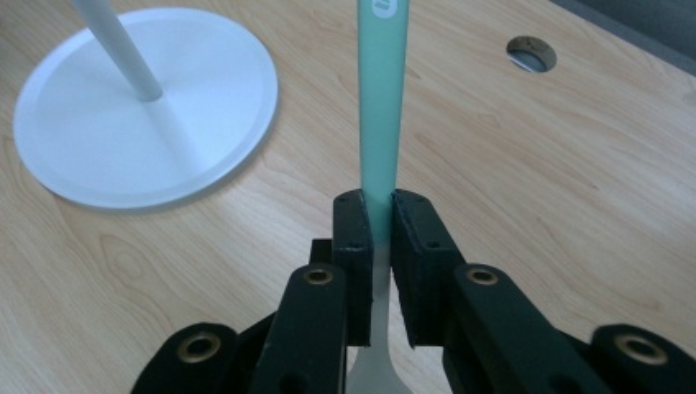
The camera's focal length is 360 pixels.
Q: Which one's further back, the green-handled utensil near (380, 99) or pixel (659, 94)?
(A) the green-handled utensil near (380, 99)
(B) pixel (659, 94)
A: B
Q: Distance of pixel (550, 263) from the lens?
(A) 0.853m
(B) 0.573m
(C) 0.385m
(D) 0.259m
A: D
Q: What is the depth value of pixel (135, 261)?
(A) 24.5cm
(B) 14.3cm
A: A
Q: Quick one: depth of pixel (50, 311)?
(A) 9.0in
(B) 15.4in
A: A
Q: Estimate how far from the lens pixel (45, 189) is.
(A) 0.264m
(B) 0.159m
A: A
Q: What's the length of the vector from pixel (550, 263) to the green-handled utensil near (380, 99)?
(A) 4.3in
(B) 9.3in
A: B
